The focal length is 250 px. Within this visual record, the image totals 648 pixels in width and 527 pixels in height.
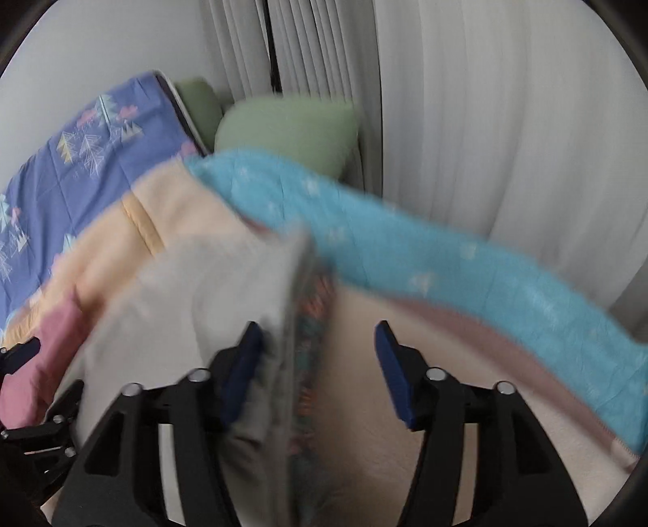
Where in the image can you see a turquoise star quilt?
[446, 264]

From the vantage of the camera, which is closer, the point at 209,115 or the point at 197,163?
the point at 197,163

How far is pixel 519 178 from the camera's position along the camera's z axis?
1.093 feet

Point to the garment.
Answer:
[195, 296]

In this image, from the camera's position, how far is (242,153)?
0.48m

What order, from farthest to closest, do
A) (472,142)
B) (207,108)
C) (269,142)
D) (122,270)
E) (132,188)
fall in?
(207,108), (269,142), (472,142), (132,188), (122,270)

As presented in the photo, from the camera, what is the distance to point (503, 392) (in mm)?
54

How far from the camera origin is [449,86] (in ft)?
1.12

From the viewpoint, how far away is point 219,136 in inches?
26.09

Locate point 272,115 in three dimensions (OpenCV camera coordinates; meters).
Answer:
(-0.113, -0.335, 0.488)

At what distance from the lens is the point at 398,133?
50.6cm

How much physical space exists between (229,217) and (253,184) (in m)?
0.08

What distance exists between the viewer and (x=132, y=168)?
1.911 ft

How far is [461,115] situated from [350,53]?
29.0 centimetres

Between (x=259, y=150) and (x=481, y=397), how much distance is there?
53.5cm

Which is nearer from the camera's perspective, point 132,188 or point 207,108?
point 132,188

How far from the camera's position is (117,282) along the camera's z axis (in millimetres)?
282

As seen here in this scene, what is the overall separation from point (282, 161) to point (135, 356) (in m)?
0.40

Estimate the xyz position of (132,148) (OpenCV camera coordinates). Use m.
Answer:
(-0.630, -0.377, 0.578)

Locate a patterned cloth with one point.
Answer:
(312,324)
